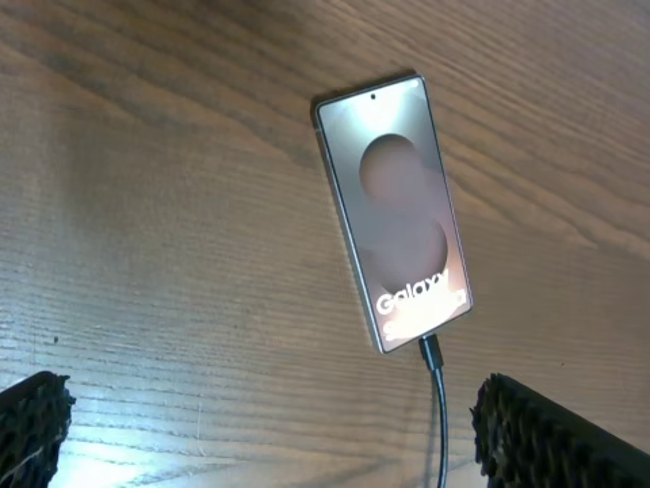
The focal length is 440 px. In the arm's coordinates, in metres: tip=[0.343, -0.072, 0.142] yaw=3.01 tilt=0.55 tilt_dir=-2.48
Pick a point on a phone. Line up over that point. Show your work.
Phone: pixel (373, 122)
Where the gripper would land: (161, 287)
Error right in the image ≈ 0.121 m
Error up in the image ≈ 0.094 m
Image right, in the arm's axes = (cos(yaw), sin(yaw)) = (cos(3.01), sin(3.01)) = (-0.991, 0.131)
Image up, in the arm's axes = (-sin(yaw), cos(yaw)) = (-0.131, -0.991)
Move = error right * image right + error up * image up = 0.121 * (-0.991, 0.131) + 0.094 * (-0.131, -0.991) = (-0.132, -0.077) m
Target = tip + move = (0.343, -0.072) + (-0.132, -0.077) = (0.211, -0.149) m
Length of the move = sqrt((-0.132)^2 + (-0.077)^2) = 0.153 m
Lined up already (within 0.02 m)? 0.153 >= 0.02, so no
